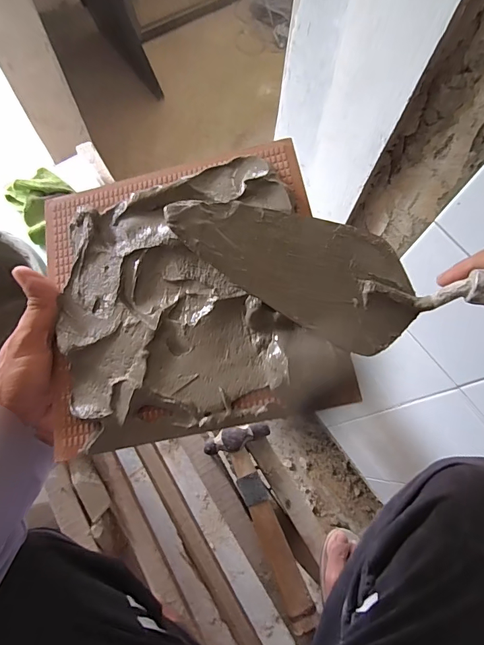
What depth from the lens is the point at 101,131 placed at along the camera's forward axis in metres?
2.10

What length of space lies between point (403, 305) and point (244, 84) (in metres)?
1.98

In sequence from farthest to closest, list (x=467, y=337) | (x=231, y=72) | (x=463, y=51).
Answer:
(x=231, y=72), (x=467, y=337), (x=463, y=51)

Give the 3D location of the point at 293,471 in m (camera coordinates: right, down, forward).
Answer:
(0.187, 0.544, 1.411)

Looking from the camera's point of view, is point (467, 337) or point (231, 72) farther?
point (231, 72)

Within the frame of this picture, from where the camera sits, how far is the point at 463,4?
303 millimetres

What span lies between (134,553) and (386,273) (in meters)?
0.60

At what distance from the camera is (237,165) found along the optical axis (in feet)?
0.94

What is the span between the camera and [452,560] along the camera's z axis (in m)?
0.28

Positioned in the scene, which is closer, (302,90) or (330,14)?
(330,14)

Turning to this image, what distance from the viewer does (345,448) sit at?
4.455 feet

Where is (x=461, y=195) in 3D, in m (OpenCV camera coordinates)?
(0.230, -0.133, 0.404)

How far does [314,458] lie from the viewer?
143.5 centimetres

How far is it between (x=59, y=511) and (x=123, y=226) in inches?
20.40

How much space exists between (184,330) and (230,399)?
0.06m

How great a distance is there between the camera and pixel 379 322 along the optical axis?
0.825 feet

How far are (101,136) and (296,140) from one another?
191.2 cm

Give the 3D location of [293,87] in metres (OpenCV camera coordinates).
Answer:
(0.066, -0.303, 0.498)

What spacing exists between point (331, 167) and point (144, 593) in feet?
1.77

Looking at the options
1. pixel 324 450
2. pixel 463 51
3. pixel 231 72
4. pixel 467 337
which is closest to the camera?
pixel 463 51

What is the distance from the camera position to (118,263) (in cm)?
27.3

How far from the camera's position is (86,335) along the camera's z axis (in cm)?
26.1

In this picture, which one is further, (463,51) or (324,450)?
(324,450)
